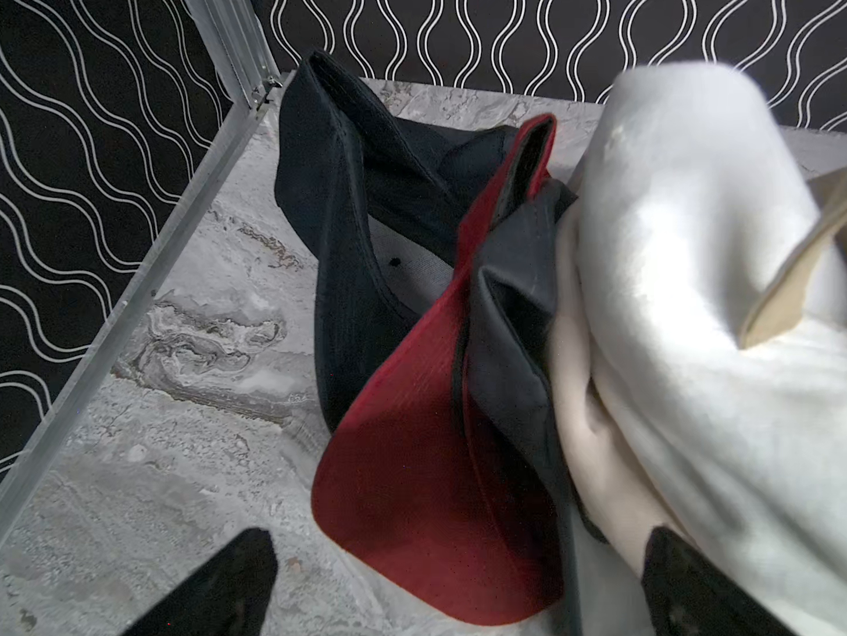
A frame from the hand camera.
Question: From the wrist cam's point of view, where is the navy cap near column 345, row 211 relative to the gripper's aim, horizontally and vertically? Round it.
Answer: Left by 5cm; up by 5cm.

Question: Would a 5cm advance of the TCP along its approach vector fall short of the navy cap near column 345, row 211?
Answer: Yes.

